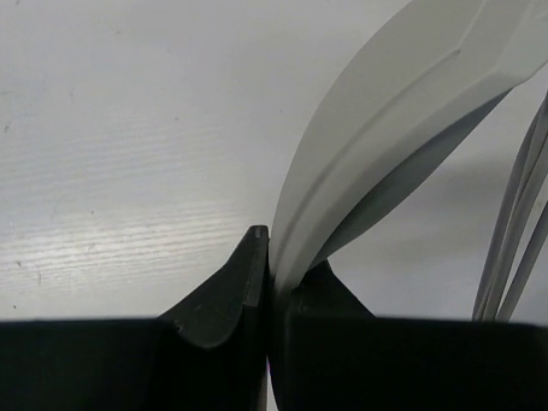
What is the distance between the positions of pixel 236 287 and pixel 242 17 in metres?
0.315

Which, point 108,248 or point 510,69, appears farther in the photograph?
point 108,248

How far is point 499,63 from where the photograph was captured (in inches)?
2.78

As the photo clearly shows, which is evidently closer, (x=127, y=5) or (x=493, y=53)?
(x=493, y=53)

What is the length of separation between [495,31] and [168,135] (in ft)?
0.998

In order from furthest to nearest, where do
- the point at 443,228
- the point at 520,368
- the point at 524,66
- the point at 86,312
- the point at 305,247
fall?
the point at 443,228, the point at 86,312, the point at 305,247, the point at 524,66, the point at 520,368

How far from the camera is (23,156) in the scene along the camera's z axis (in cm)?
34.5

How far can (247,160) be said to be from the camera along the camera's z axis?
355mm

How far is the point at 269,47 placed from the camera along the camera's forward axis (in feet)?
1.201

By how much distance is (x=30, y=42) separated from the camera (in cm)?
35.5

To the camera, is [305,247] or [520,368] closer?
[520,368]

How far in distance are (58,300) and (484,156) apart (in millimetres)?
335

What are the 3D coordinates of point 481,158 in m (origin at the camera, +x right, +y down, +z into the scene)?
(0.166, -0.037, 0.366)

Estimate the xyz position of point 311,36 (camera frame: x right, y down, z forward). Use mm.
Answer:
(30, -134, 369)

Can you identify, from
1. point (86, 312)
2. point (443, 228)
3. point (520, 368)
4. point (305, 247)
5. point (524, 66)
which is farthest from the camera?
point (443, 228)

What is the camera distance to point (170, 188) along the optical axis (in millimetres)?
349

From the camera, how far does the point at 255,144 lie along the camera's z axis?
0.357 m

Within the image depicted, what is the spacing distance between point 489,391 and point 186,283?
0.323 metres

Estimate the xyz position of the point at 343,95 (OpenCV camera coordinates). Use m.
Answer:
(0.014, -0.022, 0.095)

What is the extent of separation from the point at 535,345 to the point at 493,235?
35.4 cm

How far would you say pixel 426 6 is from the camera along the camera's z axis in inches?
3.47

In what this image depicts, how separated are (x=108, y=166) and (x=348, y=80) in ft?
0.934

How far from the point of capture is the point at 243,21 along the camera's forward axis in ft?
1.205
